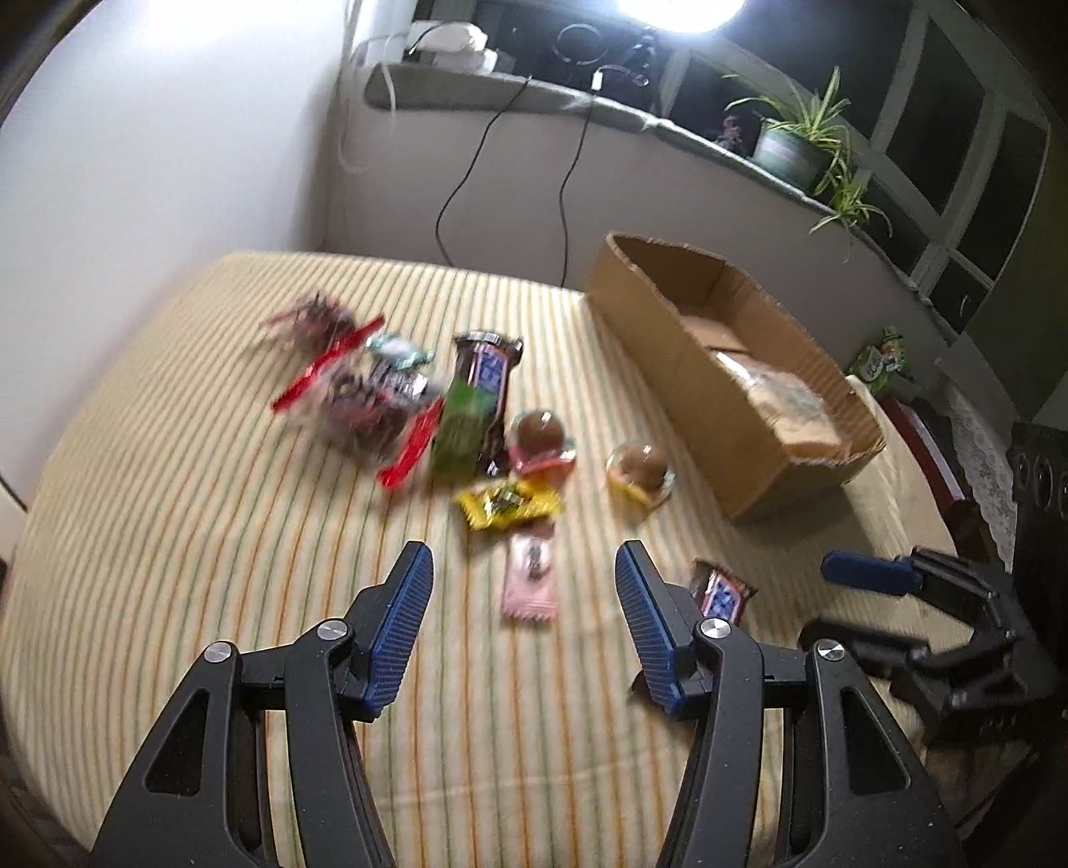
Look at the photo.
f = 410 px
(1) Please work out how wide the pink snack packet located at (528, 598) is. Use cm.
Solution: 2.1 cm
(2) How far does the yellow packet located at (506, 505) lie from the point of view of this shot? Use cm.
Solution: 18.7 cm
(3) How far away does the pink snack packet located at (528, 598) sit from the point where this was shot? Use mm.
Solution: 165 mm
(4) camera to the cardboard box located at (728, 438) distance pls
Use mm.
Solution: 218 mm
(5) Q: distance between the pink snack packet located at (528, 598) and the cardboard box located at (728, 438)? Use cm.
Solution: 14.5 cm
